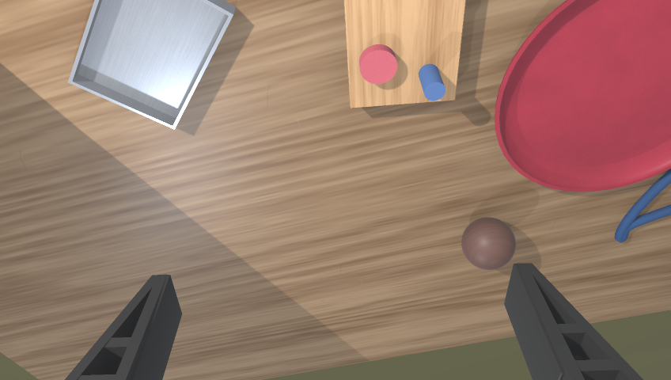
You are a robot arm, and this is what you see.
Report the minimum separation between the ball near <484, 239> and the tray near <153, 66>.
0.202 meters.
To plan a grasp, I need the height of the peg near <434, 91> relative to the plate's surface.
0.019 meters.
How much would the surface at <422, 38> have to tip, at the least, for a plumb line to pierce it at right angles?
0°.
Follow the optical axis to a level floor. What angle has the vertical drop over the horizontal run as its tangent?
48°.
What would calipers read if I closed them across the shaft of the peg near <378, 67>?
0.019 meters.
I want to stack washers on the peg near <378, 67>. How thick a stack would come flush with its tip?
0.006 meters.
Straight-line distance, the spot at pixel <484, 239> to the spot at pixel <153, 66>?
0.232 meters.
